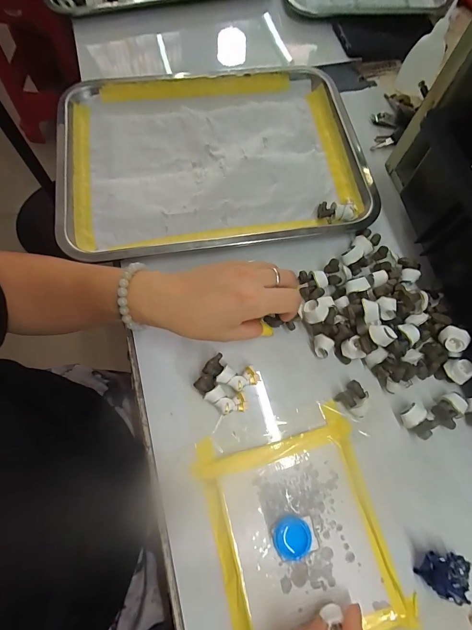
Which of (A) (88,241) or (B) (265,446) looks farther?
(A) (88,241)

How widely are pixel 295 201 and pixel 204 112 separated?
7.02 inches

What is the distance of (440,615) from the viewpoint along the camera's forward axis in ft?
0.819

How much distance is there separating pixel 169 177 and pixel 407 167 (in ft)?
0.920

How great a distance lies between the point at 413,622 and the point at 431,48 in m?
0.622

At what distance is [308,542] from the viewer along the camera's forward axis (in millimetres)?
253

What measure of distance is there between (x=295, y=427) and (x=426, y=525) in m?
0.132

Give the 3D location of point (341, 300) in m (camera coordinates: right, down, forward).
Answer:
(0.104, -0.014, 0.313)

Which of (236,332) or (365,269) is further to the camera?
(365,269)

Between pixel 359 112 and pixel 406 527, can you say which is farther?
pixel 359 112

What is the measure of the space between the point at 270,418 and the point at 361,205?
0.845 ft

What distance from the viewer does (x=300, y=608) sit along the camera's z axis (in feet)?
0.790

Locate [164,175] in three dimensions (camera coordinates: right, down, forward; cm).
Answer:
(-8.4, -16.5, 37.5)

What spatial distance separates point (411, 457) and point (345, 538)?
0.091m

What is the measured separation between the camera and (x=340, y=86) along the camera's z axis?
446 millimetres

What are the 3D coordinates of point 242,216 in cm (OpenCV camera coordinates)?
(0.8, -11.2, 36.0)

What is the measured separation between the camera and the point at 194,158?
38.5 cm

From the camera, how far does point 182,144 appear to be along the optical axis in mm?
396

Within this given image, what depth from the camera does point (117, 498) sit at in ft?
1.287

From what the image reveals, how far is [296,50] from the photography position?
553mm

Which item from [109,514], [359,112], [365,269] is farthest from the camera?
[359,112]

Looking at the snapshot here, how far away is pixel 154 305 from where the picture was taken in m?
0.252

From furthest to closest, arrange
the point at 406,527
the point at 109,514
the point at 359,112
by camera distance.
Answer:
the point at 359,112 > the point at 109,514 > the point at 406,527
